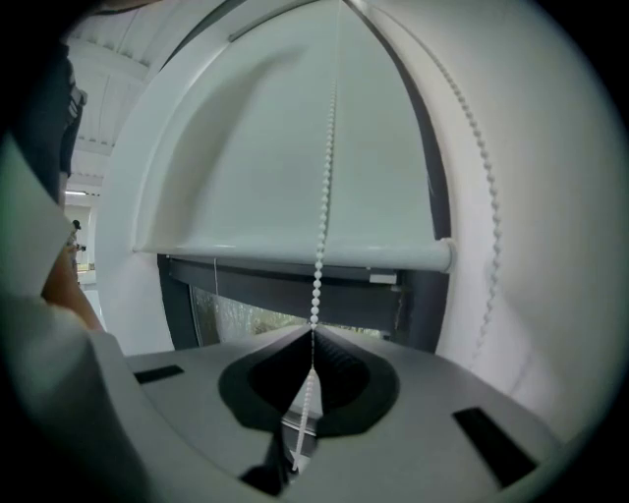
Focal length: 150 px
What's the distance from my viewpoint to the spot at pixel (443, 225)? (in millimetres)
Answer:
116 millimetres
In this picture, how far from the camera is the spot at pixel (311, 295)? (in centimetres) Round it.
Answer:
22 centimetres
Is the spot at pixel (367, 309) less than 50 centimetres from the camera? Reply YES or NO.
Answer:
YES
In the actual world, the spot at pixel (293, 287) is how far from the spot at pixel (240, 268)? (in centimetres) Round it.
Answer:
11 centimetres
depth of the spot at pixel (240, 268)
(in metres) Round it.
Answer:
0.26 metres
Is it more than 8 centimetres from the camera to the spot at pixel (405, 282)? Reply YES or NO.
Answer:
YES
